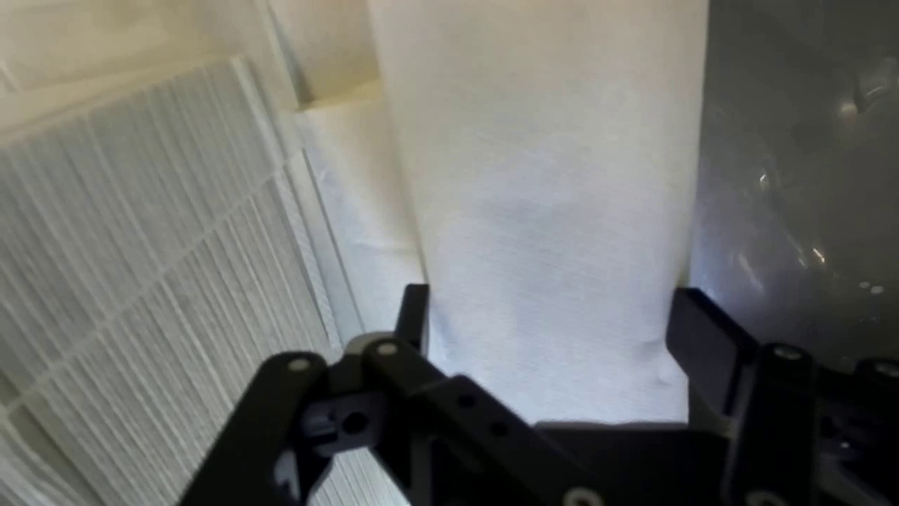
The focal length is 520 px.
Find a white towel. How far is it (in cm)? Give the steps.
Position in the image: (555, 211)
Edge pixels: (415, 211), (692, 211)
Size in pixels = 692 - 415 = 277 px
True size: about 7.8 cm
Distance from the camera = focal length * true size / size in pixels = 520 * 7.8 / 277 = 14.6 cm
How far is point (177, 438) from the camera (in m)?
0.118
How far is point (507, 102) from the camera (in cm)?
12.6
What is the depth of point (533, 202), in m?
0.138
